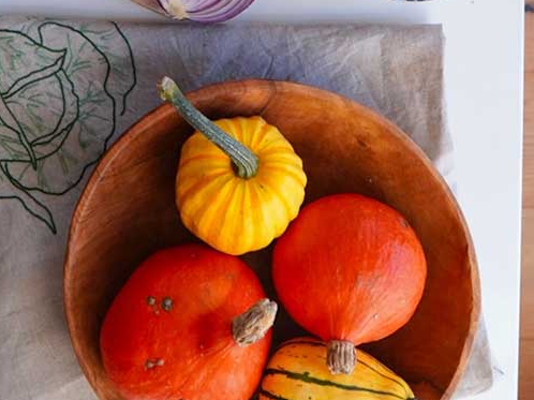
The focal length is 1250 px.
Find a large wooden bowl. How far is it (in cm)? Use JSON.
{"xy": [331, 167], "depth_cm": 98.8}
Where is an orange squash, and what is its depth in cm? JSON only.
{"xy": [189, 335], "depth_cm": 88.6}
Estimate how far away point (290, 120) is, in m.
0.967
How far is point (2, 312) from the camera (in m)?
0.979
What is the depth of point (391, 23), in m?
1.033
